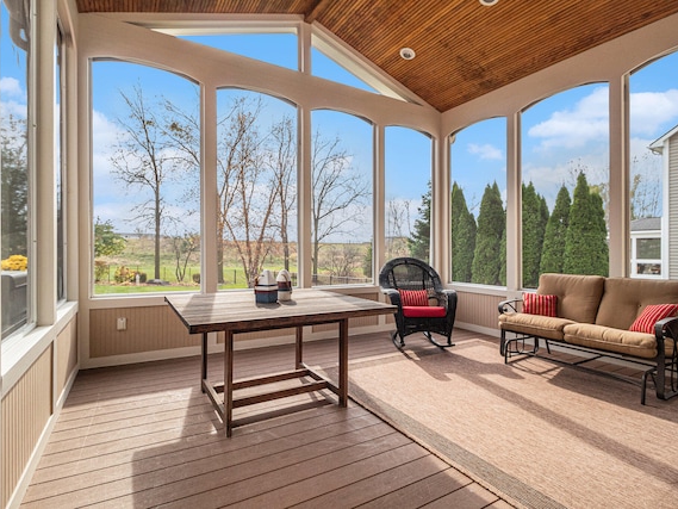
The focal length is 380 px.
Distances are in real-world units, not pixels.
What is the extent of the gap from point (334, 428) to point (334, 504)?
76 centimetres

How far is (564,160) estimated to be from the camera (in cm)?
471

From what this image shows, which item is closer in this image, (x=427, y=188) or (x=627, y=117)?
(x=627, y=117)

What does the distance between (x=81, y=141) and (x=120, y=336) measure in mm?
2009

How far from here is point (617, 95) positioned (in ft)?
13.5

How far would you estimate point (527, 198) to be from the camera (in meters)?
5.10

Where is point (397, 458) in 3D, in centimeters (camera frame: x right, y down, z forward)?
(33, 117, 218)

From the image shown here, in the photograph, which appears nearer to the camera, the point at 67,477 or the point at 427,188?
the point at 67,477

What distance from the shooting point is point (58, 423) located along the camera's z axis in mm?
2568

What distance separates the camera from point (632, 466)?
211 centimetres

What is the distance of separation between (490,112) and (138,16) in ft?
15.0

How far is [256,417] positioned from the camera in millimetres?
2636

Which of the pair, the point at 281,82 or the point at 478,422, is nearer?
the point at 478,422

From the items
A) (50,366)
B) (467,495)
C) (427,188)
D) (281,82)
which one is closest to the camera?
(467,495)

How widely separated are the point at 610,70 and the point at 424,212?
112 inches

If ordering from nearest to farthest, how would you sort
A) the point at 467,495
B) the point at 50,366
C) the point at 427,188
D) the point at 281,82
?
1. the point at 467,495
2. the point at 50,366
3. the point at 281,82
4. the point at 427,188

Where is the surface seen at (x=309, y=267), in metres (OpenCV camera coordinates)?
(-0.40, 0.18, 5.09)

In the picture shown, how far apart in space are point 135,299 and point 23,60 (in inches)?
95.9

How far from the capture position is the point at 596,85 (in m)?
4.35

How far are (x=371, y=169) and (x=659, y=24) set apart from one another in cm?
344

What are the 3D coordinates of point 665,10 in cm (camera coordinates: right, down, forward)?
(312, -234, 366)

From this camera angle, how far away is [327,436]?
7.96 ft

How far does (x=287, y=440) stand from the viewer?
2380mm
